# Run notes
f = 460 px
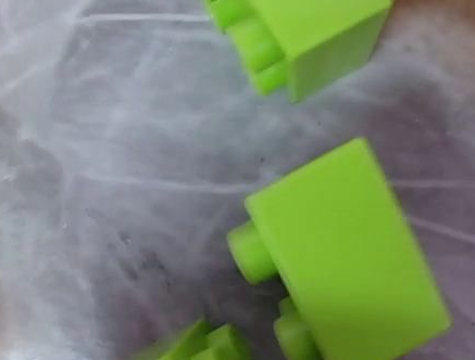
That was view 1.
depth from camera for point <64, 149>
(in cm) Approximately 10 centimetres
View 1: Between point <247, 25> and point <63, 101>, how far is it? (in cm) Approximately 5 centimetres
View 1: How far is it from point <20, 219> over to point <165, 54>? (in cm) Approximately 5 centimetres
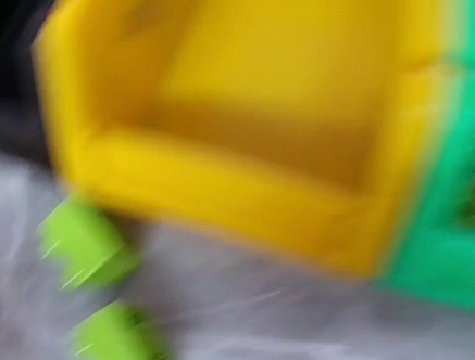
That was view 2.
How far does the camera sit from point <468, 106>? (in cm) Approximately 10 centimetres
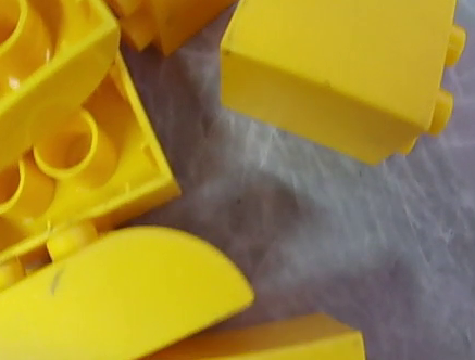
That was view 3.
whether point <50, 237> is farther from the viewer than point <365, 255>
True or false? False
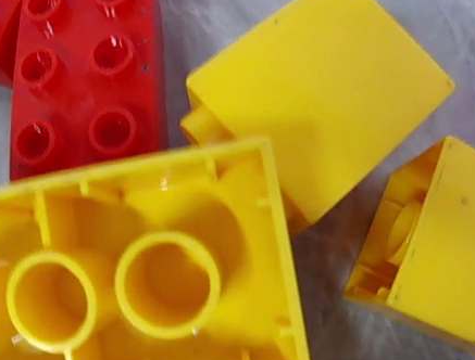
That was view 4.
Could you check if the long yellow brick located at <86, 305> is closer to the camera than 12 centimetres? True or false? True
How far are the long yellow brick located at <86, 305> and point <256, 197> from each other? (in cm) Approximately 3 centimetres
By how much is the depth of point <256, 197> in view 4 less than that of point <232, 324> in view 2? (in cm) 12 centimetres
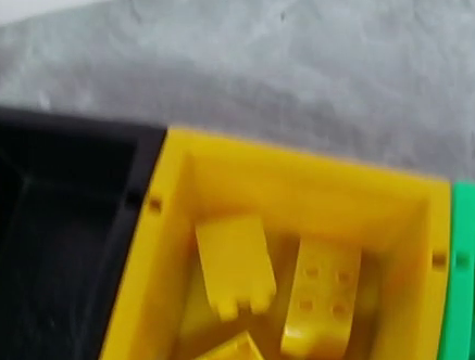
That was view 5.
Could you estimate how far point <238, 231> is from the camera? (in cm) Approximately 21 centimetres
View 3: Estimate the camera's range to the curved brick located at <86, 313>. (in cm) Approximately 7 centimetres
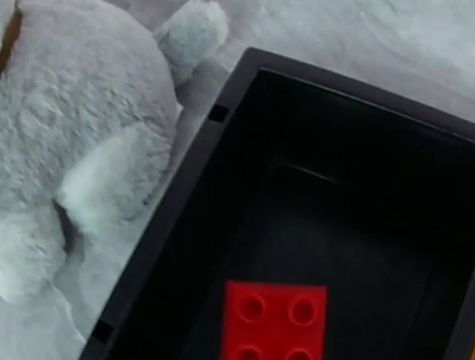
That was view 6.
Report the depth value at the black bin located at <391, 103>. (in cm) Approximately 16 centimetres
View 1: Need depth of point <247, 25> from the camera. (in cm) Approximately 7 centimetres
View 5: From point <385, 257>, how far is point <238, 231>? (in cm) Approximately 8 centimetres
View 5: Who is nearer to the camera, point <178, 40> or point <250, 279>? Point <250, 279>
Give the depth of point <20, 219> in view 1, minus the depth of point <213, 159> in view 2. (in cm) -5 centimetres
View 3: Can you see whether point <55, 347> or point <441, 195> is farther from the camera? Point <441, 195>
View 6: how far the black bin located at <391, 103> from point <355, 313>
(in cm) Approximately 10 centimetres
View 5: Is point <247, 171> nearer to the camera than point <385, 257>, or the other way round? Point <247, 171>
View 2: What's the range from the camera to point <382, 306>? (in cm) Approximately 17 centimetres
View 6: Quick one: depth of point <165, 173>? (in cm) Approximately 25 centimetres
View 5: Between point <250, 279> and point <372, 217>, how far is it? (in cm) Approximately 6 centimetres
